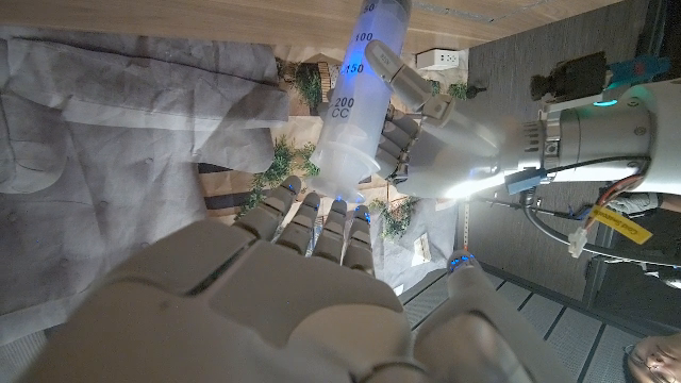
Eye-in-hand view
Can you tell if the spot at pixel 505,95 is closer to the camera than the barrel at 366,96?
No

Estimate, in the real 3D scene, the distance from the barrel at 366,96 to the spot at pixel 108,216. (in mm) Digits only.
532

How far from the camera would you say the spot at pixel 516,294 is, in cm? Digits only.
197.6

